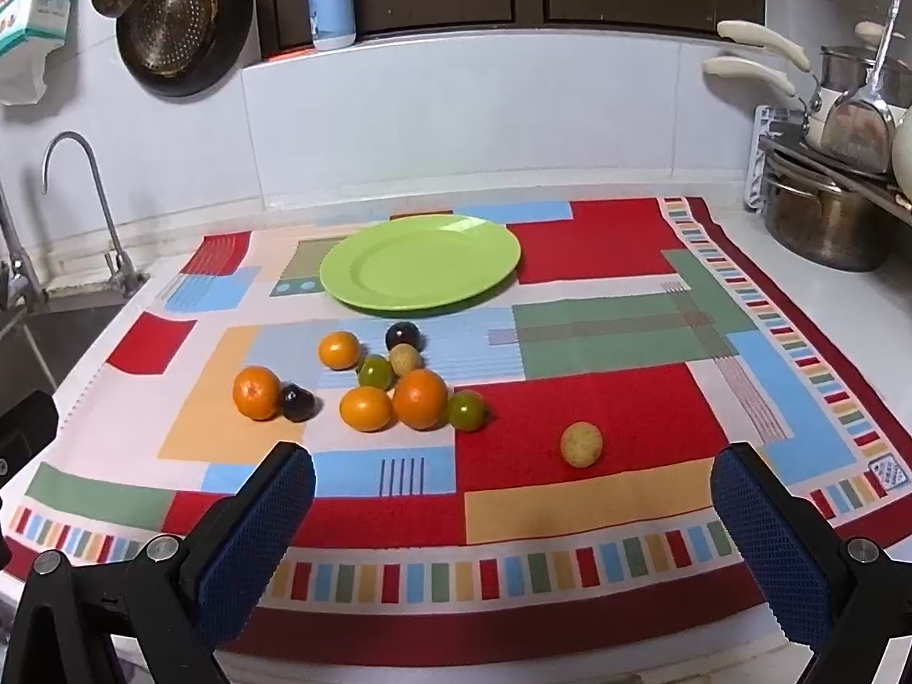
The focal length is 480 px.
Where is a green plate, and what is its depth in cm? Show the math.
Location: (416, 263)
Endpoints: (320, 279), (519, 246)
Span in the image = √((519 − 320)² + (279 − 246)²) = 202 px
True span ≈ 21.8 cm
Depth = focal length × true span ÷ span in the image = 480 × 21.8 ÷ 202 = 51.8 cm
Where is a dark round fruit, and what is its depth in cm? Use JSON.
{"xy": [403, 330], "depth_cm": 39.0}
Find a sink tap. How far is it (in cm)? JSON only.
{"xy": [124, 277], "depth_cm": 52.4}
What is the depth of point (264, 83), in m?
0.53
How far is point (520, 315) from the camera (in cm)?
44.8
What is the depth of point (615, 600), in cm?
21.3
